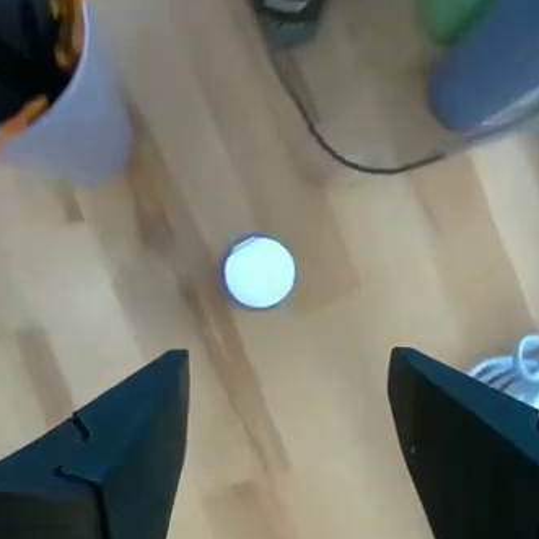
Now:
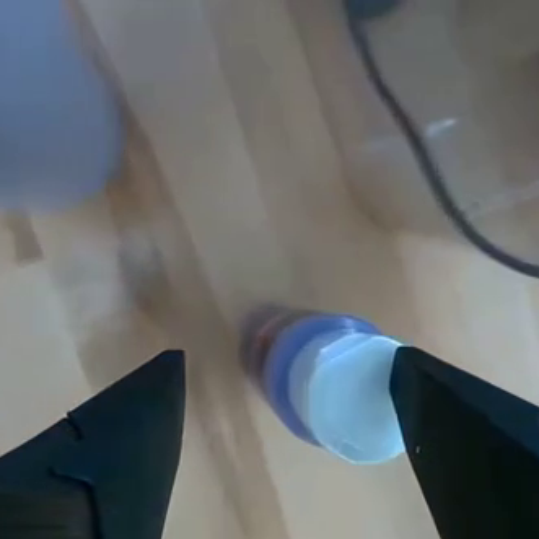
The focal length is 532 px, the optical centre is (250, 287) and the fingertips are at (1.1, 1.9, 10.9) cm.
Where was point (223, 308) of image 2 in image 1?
[210, 247]
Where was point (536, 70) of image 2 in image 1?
[410, 76]
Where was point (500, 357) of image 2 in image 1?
[403, 270]
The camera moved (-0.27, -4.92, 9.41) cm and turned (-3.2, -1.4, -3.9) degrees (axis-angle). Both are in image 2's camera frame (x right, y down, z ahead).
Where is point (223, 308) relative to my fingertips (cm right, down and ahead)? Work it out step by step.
Match in image 1: (210, 247)
Lens distortion: small
Corrected for the turn = (210, 247) rotated by (3.2, 1.4, 3.9) degrees = (227, 215)
Shift in y = 215 - 308 = -93 px
Pixels from centre = 215 - 287 = -72 px
Depth = (focal length * move down - pixels from centre * move ahead) / shift = (532 * (-4.92) - (-72) * 9.41) / (-93) = (-2617.44 - (-677.52)) / (-93) = -1939.92 / (-93) = 20.9 cm
Right of the camera = (x - centre x) * depth / focal length = (223 - 250) * 20.9 / 532 = -1.1 cm
Down from the camera = (y - centre y) * depth / focal length = (308 - 287) * 20.9 / 532 = 0.8 cm
From the fingertips = (right, down, depth) - fingertips = (-1.1, 0.8, 20.9) - (1.1, 1.9, 10.9) = (-2.2, -1.1, 10.0) cm
Would the fingertips close on that exact spot? no
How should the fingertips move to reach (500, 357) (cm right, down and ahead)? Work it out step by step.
Match in image 1: (403, 270)
Lens distortion: small
Corrected for the turn = (403, 270) rotated by (3.2, 1.4, 3.9) degrees = (419, 251)
Shift in y = 251 - 357 = -106 px
Pixels from centre = 251 - 287 = -36 px
Depth = (focal length * move down - pixels from centre * move ahead) / shift = (532 * (-4.92) - (-36) * 9.41) / (-106) = (-2617.44 - (-338.76)) / (-106) = -2278.68 / (-106) = 21.5 cm
Right of the camera = (x - centre x) * depth / focal length = (500 - 250) * 21.5 / 532 = 10.1 cm
Down from the camera = (y - centre y) * depth / focal length = (357 - 287) * 21.5 / 532 = 2.8 cm
From the fingertips = (right, down, depth) - fingertips = (10.1, 2.8, 21.5) - (1.1, 1.9, 10.9) = (9.0, 0.9, 10.6) cm
Would the fingertips close on that exact spot? no
